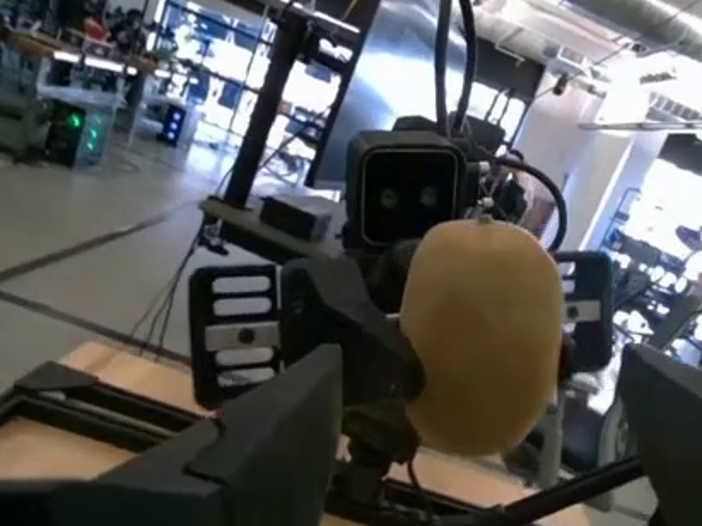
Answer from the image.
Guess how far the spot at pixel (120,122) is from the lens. Approximately 569.4 centimeters.
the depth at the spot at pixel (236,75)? Approximately 545.0 centimeters.
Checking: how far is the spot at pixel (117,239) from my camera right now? Approximately 356.1 centimeters.
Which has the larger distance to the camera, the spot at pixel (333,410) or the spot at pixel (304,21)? The spot at pixel (304,21).
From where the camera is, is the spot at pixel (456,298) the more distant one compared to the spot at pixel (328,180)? No.
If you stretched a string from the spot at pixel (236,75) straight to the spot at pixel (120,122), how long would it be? Approximately 123.4 centimeters.
